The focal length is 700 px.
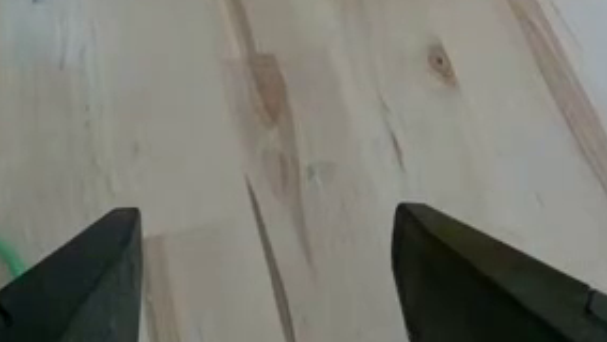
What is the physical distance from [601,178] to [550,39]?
0.196 ft

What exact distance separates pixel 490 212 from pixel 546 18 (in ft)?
0.294

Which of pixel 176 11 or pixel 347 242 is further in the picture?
pixel 176 11

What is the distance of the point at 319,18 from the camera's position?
0.283m

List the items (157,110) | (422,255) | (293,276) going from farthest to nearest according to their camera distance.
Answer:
(157,110) → (293,276) → (422,255)

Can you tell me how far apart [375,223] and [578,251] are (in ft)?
0.223

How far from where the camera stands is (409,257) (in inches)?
4.52

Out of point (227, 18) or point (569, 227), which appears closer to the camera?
point (569, 227)

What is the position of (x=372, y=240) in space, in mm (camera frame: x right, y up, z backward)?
(23, -24, -246)

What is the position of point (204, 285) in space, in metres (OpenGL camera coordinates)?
(-0.034, -0.038, -0.236)

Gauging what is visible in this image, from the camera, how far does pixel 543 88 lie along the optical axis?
27.5 cm

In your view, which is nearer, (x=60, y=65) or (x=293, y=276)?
(x=293, y=276)

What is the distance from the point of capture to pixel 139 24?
0.277 metres

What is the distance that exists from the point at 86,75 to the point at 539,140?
0.566 feet

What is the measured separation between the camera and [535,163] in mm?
262

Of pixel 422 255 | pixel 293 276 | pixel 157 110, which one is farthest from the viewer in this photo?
pixel 157 110

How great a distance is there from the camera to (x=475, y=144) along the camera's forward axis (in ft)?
0.865

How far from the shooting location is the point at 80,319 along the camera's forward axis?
0.071 m

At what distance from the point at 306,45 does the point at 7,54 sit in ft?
0.396

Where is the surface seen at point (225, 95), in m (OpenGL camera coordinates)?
(-0.030, 0.029, -0.266)

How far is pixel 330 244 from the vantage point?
24.4 cm

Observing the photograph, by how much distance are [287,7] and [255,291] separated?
118mm

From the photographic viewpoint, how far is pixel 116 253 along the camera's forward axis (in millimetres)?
86
